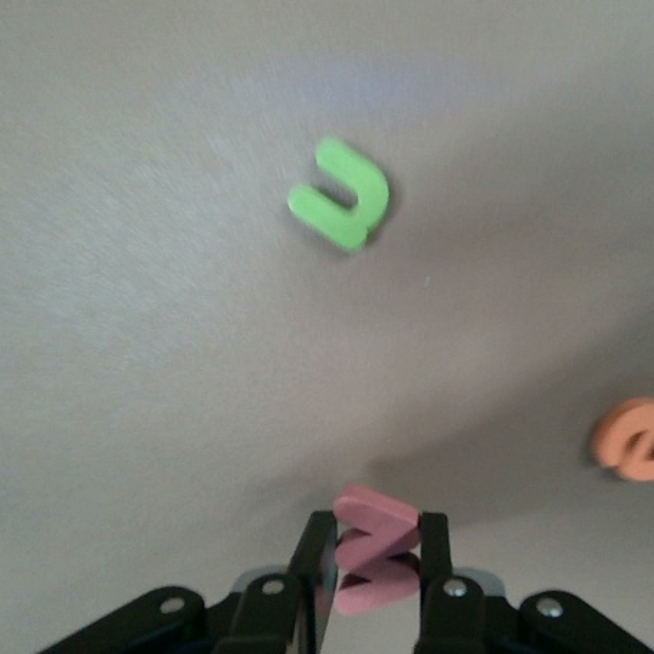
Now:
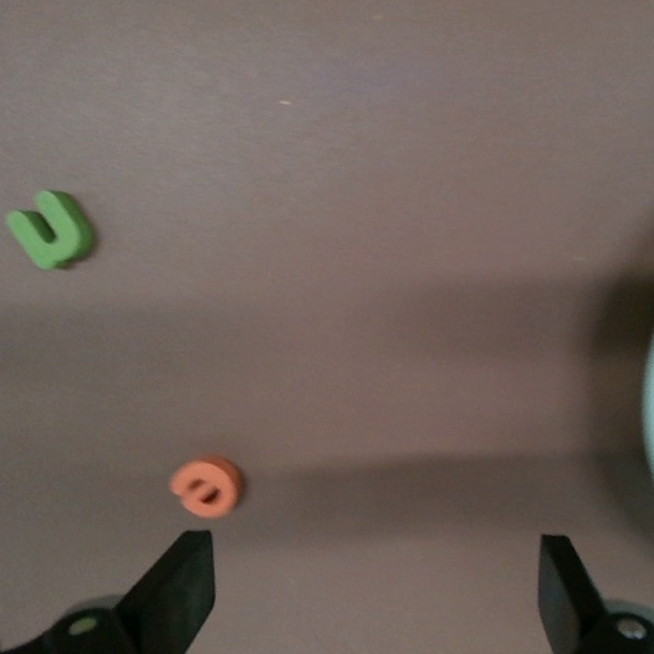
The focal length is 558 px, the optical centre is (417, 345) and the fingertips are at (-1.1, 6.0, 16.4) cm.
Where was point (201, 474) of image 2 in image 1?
[639, 423]
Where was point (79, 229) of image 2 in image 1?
[379, 175]
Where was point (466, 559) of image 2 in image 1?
out of view
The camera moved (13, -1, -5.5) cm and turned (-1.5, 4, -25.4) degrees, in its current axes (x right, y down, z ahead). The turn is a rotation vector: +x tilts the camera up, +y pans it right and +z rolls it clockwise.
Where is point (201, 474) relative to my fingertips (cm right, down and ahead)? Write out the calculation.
In image 1: (639, 423)
Lens distortion: small
Corrected for the turn = (639, 423) rotated by (1.5, -4, 25.4) degrees = (545, 484)
Parallax in x = 545 − 201 = 344 px
Pixels from centre = 545 − 417 = 128 px
Depth = (focal length × move right − pixels from centre × move ahead) ÷ parallax = (558 × 13 − 128 × (-5.5)) ÷ 344 = (7254 − (-704)) ÷ 344 = 7958 ÷ 344 = 23.1 cm
Right of the camera = (x − centre x) × depth ÷ focal length = (201 − 417) × 23.1 ÷ 558 = -8.9 cm
Down from the camera = (y − centre y) × depth ÷ focal length = (474 − 345) × 23.1 ÷ 558 = 5.3 cm
From the fingertips = (right, down, depth) − fingertips = (-8.9, 5.3, 23.1) − (-1.1, 6.0, 16.4) = (-7.8, -0.7, 6.7) cm
Would the fingertips close on that exact spot? no
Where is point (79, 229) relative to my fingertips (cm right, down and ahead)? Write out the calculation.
In image 1: (379, 175)
Lens distortion: small
Corrected for the turn = (379, 175) rotated by (1.5, -4, 25.4) degrees = (421, 151)
Parallax in x = 421 − 79 = 342 px
Pixels from centre = 421 − 417 = 4 px
Depth = (focal length × move right − pixels from centre × move ahead) ÷ parallax = (558 × 13 − 4 × (-5.5)) ÷ 342 = (7254 − (-22)) ÷ 342 = 7276 ÷ 342 = 21.3 cm
Right of the camera = (x − centre x) × depth ÷ focal length = (79 − 417) × 21.3 ÷ 558 = -12.9 cm
Down from the camera = (y − centre y) × depth ÷ focal length = (229 − 345) × 21.3 ÷ 558 = -4.4 cm
From the fingertips = (right, down, depth) − fingertips = (-12.9, -4.4, 21.3) − (-1.1, 6.0, 16.4) = (-11.8, -10.4, 4.9) cm
Would the fingertips close on that exact spot? no
